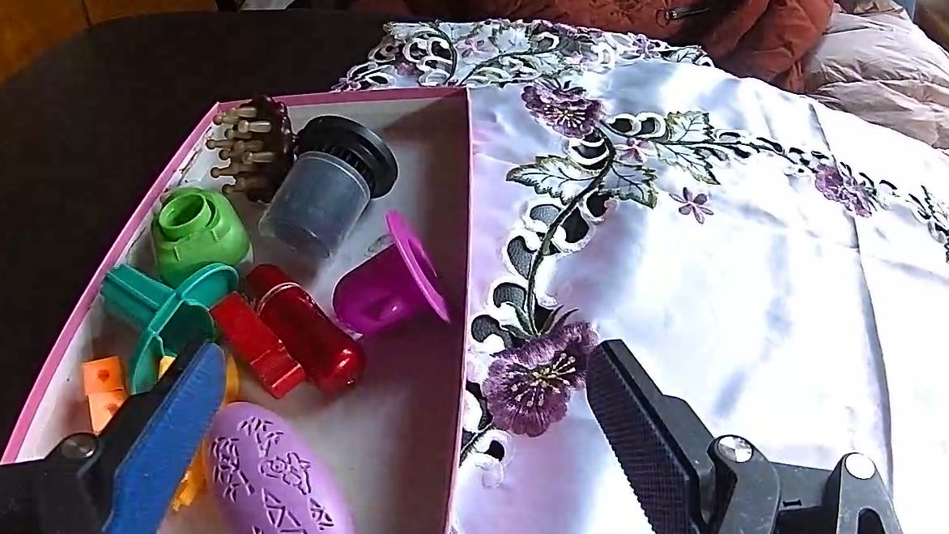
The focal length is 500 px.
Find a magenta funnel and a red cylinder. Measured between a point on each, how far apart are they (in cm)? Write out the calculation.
Magenta funnel: pixel (388, 289), depth ≈ 20.0 cm
Red cylinder: pixel (311, 337), depth ≈ 19.5 cm
Offset across the image ≈ 3.7 cm
Depth offset = 20.0 - 19.5 = 0.5 cm
Distance = sqrt(offset across the image^2 + depth offset^2) = sqrt(3.7^2 + 0.5^2) = 3.7 cm
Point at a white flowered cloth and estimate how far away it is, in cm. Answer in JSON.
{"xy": [644, 168], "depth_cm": 28.8}
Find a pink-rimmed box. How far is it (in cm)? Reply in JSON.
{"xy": [388, 439], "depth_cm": 18.1}
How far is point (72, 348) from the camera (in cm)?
19.9
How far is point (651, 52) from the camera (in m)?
0.414
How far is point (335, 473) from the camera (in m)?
0.172
